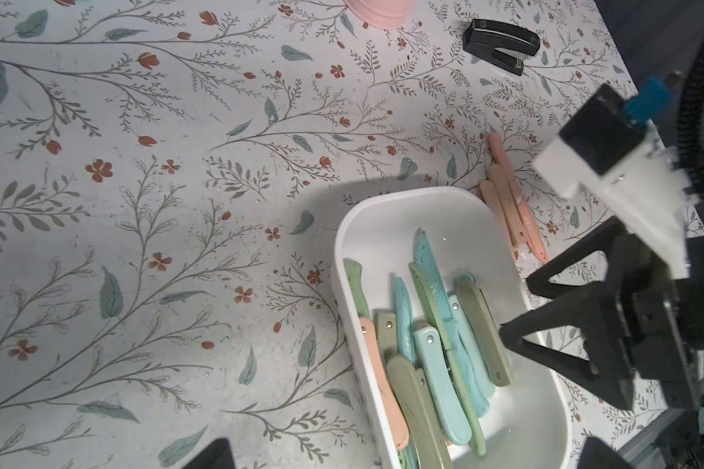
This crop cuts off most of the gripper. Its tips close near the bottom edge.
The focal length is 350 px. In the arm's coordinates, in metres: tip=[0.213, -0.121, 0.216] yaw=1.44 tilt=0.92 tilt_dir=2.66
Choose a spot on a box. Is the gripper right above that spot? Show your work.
Box: pixel (446, 195)
Spot straight below the gripper: (293, 422)
Offset right in the picture ≈ 0.105 m
Offset up in the picture ≈ 0.176 m
Picture right, in the arm's axes = (cos(yaw), sin(yaw)) = (cos(1.44), sin(1.44)) = (0.130, 0.991)
Picture up, in the arm's axes = (-sin(yaw), cos(yaw)) = (-0.991, 0.130)
Move = offset right × picture right + offset up × picture up = 0.105 × (0.130, 0.991) + 0.176 × (-0.991, 0.130) = (-0.161, 0.127) m
New position = tip + move = (0.213, -0.121) + (-0.161, 0.127) = (0.052, 0.006) m
Length of the move = √((-0.161)² + 0.127²) = 0.205 m
Lined up (within 0.02 m)? 0.205 ≥ 0.02, so no
